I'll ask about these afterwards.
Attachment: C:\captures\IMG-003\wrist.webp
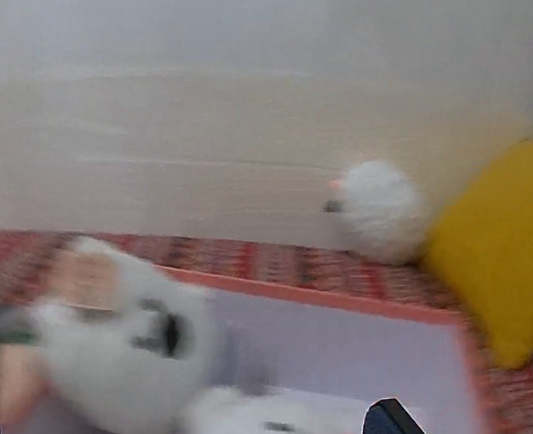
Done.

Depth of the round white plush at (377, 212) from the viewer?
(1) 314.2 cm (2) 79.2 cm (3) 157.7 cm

(2) 79.2 cm

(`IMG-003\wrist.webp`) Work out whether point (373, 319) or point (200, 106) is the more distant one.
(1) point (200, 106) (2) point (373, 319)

(1) point (200, 106)

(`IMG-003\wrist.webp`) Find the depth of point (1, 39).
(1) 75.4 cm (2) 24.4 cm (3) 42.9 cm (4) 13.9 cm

(1) 75.4 cm

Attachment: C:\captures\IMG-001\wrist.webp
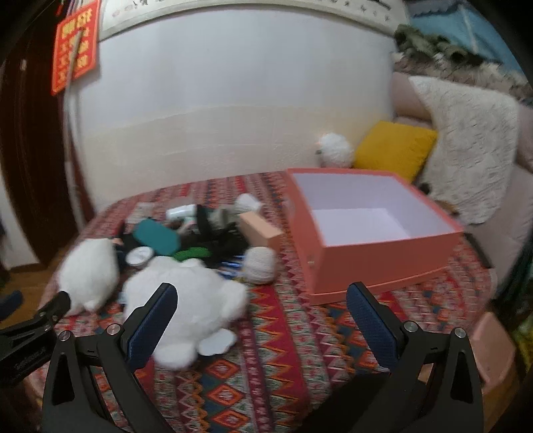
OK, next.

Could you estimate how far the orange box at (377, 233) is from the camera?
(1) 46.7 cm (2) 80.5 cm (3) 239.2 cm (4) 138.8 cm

(1) 46.7 cm

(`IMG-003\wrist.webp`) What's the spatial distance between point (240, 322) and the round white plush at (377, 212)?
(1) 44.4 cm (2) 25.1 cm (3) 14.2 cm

(1) 44.4 cm

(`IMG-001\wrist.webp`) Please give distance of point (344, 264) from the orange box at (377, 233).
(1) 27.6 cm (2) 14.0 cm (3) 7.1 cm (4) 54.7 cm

(1) 27.6 cm

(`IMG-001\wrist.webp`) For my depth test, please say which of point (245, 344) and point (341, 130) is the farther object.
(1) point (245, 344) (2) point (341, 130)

(2) point (341, 130)

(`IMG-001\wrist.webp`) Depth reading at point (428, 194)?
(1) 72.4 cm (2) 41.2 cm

(1) 72.4 cm

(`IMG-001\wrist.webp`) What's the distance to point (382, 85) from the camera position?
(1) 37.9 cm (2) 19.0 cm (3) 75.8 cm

(3) 75.8 cm

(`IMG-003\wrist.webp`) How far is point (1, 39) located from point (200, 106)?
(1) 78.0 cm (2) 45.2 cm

(2) 45.2 cm

